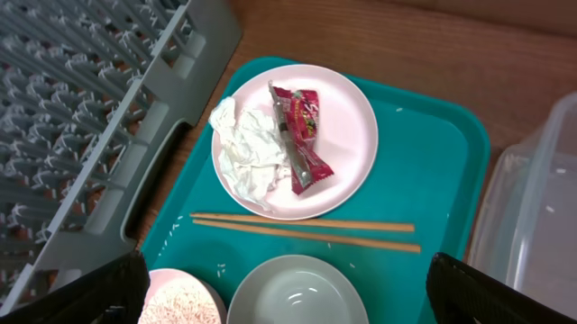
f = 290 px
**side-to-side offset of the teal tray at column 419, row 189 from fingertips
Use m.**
Roughly 0.136 m right for the teal tray.

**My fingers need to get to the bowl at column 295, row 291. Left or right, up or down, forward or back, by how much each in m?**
I'd say 0.008 m right, 0.165 m down and 0.136 m forward.

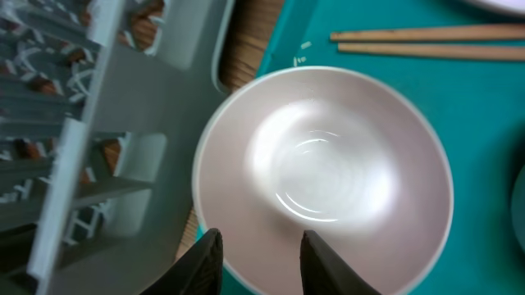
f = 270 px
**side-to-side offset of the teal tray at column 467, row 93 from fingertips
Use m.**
Roughly 0.117 m right for the teal tray.

